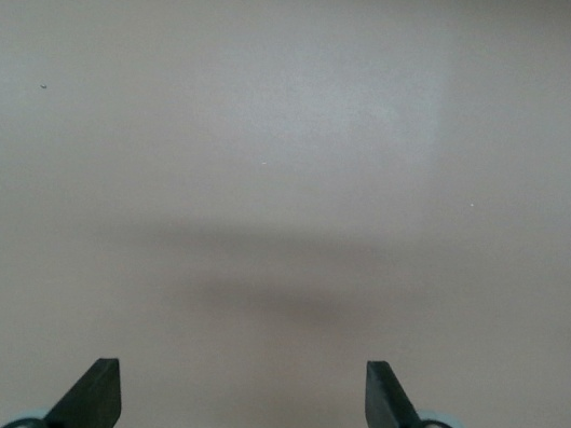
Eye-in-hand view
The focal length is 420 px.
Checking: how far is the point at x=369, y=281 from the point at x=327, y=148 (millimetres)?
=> roughly 184 millimetres
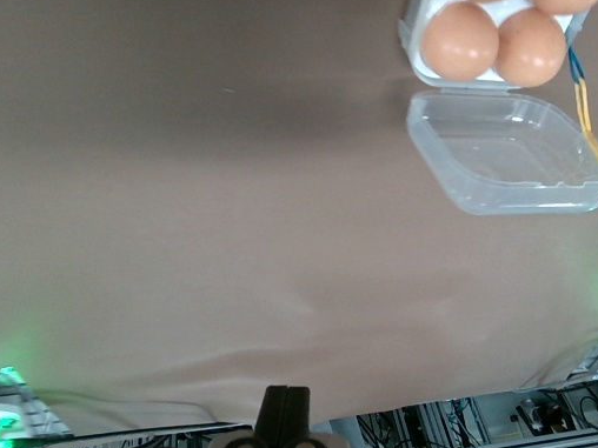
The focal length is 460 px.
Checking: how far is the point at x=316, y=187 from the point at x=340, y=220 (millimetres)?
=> roughly 49 millimetres
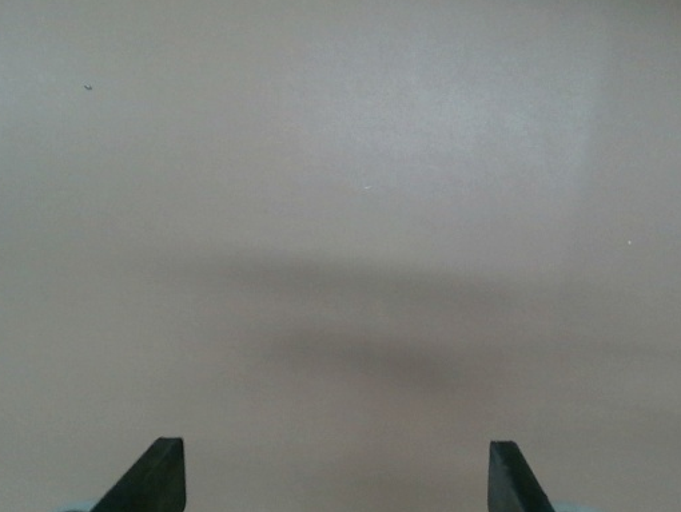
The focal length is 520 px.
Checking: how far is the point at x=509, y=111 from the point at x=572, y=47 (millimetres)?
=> roughly 84 millimetres
